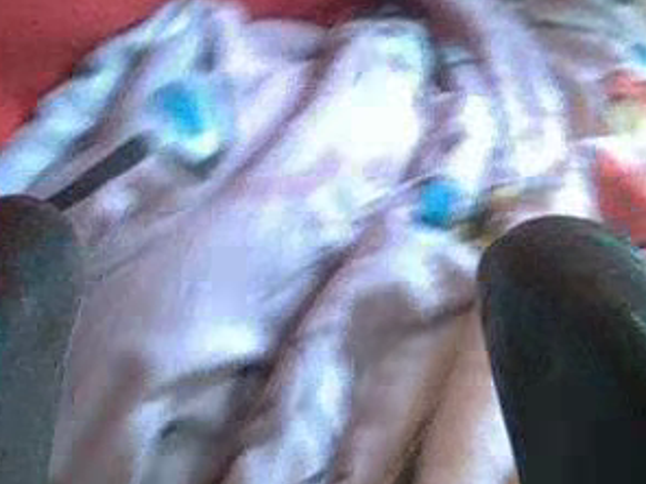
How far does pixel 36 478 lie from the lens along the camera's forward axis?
0.08 meters

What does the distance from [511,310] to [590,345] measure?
0.060ft

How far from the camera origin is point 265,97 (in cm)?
38.6

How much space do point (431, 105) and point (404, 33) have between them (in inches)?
4.12

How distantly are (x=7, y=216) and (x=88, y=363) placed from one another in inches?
8.33

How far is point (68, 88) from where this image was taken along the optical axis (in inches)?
12.65

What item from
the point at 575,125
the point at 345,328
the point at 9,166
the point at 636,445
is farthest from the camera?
the point at 575,125

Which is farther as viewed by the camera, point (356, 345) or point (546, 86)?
point (546, 86)

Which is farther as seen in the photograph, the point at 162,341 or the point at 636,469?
the point at 162,341

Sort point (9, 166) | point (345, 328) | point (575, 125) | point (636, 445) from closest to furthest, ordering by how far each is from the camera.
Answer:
point (636, 445), point (9, 166), point (345, 328), point (575, 125)

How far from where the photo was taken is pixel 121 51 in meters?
0.34

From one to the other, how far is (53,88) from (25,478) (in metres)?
0.26

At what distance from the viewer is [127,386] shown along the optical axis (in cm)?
29.9

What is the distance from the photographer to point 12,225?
94 millimetres

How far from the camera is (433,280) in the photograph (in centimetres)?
36.7

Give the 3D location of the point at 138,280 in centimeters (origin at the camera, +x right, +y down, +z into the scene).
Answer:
(-6.6, 1.4, 30.9)

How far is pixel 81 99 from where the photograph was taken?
0.32 m

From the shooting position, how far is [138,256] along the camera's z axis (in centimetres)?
31.2

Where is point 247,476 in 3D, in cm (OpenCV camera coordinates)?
(-2.7, 8.2, 31.0)

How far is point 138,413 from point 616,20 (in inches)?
20.89

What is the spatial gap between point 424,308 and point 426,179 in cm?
6.6

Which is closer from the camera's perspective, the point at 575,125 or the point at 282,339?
the point at 282,339

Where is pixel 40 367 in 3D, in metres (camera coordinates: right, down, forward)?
(-0.027, 0.012, 0.081)
